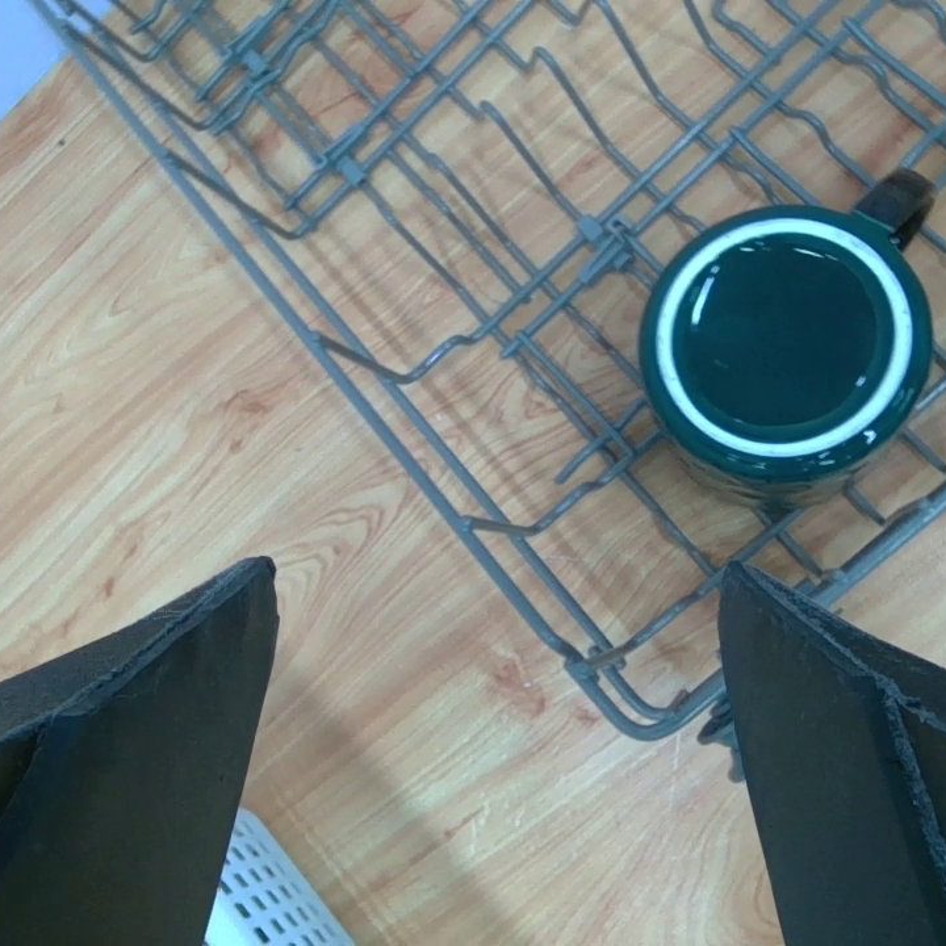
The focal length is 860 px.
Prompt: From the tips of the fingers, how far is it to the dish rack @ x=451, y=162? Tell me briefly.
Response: The distance from the fingertips to the dish rack @ x=451, y=162 is 28.9 cm.

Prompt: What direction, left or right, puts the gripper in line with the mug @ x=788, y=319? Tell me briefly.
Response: Compared with the jaws, the mug @ x=788, y=319 is off to the right.

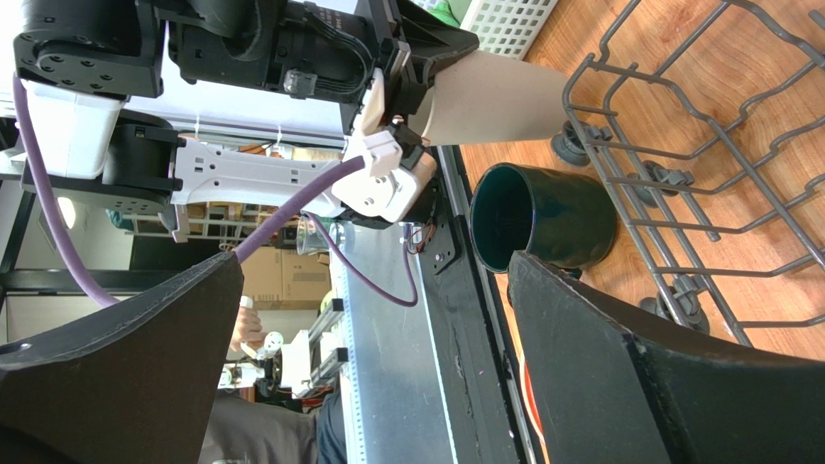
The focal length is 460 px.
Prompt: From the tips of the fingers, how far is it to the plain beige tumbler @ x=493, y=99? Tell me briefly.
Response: The distance from the fingertips to the plain beige tumbler @ x=493, y=99 is 24.4 cm.

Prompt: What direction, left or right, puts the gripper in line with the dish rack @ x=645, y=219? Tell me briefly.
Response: Compared with the jaws, the dish rack @ x=645, y=219 is off to the right.

